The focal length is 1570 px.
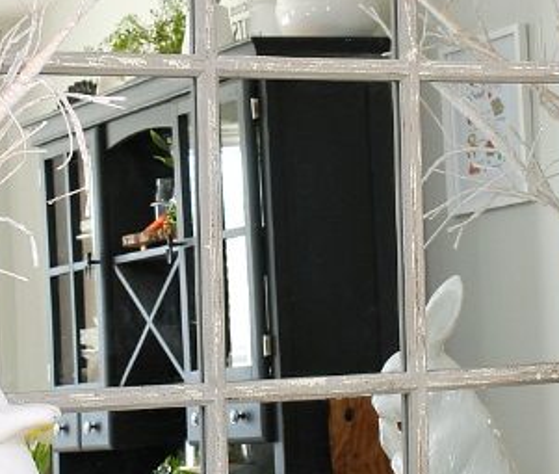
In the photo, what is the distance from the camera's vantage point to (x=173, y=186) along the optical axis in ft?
5.69

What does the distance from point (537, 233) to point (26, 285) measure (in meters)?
0.65

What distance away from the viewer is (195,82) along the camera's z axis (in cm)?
176

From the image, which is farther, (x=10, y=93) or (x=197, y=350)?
(x=197, y=350)

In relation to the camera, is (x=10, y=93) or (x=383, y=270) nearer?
(x=10, y=93)

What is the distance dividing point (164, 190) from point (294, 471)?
347 millimetres

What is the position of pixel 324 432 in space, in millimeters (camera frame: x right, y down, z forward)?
(51, 222, 1794)

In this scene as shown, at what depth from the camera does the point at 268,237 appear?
1.78m

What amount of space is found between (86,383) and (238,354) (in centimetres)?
18

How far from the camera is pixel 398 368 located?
1.84 meters

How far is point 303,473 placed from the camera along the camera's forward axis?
5.82 ft

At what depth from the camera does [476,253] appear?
1884mm

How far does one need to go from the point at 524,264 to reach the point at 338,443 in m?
0.33

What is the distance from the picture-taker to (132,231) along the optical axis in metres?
1.71

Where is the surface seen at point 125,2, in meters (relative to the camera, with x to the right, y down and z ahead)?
(-0.17, -0.26, 1.72)

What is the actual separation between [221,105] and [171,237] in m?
0.16

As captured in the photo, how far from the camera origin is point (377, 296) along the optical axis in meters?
1.84

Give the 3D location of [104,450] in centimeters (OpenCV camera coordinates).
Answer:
(-19, 23, 169)

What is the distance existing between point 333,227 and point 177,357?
242 mm

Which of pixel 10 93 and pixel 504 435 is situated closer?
pixel 10 93

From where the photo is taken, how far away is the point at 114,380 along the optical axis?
1.69m
